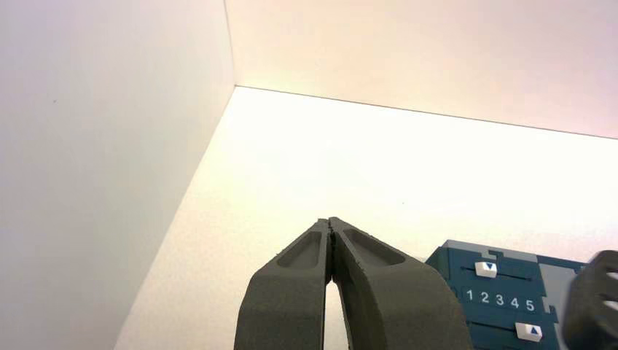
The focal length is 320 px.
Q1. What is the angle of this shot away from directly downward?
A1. 36 deg.

